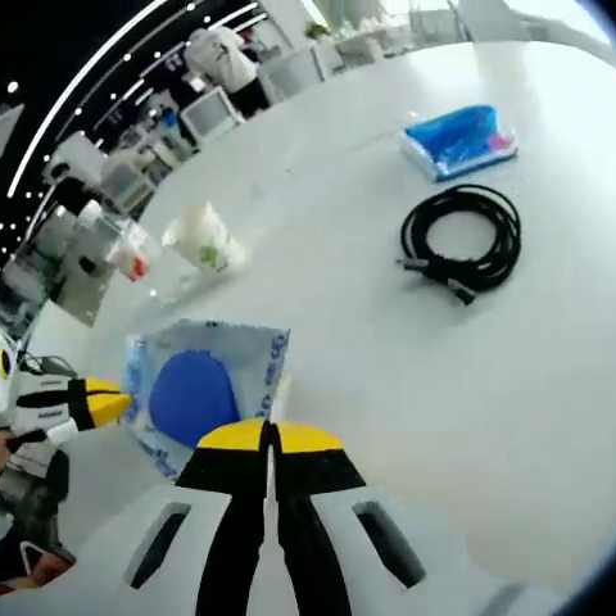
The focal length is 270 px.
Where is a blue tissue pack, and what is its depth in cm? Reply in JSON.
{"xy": [461, 141], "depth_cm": 20.5}
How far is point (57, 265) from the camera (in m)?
3.775
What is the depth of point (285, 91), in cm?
113.6
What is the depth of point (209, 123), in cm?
180.3
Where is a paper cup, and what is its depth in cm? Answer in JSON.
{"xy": [199, 236], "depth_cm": 26.8}
